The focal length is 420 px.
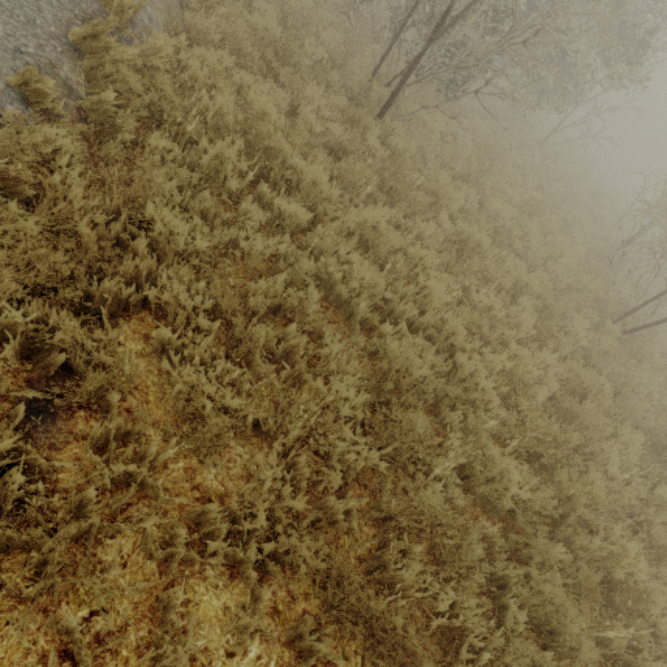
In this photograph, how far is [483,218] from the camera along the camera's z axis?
8748 mm

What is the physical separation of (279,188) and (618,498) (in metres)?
6.00

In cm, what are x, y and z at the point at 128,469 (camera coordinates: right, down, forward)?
(-126, 85, 257)

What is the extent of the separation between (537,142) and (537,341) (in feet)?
54.5

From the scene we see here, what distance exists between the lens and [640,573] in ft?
13.7

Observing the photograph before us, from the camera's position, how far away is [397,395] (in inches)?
163

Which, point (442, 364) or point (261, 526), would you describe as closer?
point (261, 526)

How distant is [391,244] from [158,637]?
5.02 m

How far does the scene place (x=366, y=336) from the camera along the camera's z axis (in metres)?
5.06

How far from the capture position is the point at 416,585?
9.67 ft

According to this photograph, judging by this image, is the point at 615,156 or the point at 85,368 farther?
the point at 615,156

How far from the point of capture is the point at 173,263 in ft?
11.8

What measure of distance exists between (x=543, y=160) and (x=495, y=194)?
8.44m

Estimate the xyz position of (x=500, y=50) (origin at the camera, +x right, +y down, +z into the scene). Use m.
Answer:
(3.02, -5.06, 7.75)

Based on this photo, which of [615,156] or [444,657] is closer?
[444,657]

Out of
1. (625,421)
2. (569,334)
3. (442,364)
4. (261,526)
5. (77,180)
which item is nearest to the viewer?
(261,526)

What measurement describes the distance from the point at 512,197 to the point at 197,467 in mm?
11957

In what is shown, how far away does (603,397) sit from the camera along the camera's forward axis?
6.78 meters

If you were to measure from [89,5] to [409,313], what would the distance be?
4.97 m

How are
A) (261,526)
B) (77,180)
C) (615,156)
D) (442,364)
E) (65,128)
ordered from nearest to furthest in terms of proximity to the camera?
(261,526) < (77,180) < (65,128) < (442,364) < (615,156)

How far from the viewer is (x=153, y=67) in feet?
18.5

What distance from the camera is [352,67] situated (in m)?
9.54

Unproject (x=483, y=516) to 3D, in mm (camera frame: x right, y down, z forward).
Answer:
(1631, 1985, 4327)
